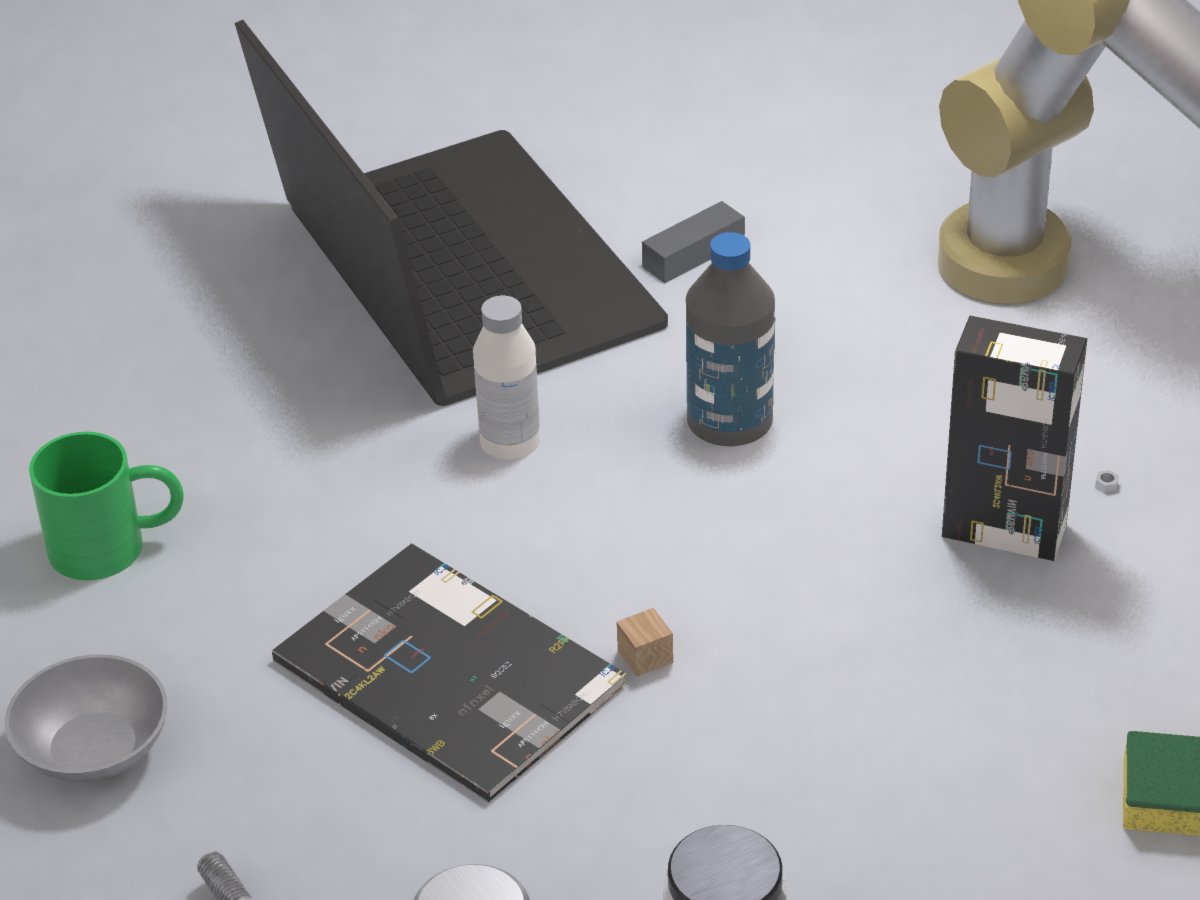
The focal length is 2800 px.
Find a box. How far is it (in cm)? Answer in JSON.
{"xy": [1012, 436], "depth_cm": 202.2}
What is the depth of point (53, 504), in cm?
205.5
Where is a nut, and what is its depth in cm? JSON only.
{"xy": [1109, 484], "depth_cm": 213.6}
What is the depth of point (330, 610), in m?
2.054
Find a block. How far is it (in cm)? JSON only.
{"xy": [689, 241], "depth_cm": 234.7}
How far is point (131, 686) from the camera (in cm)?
199.0
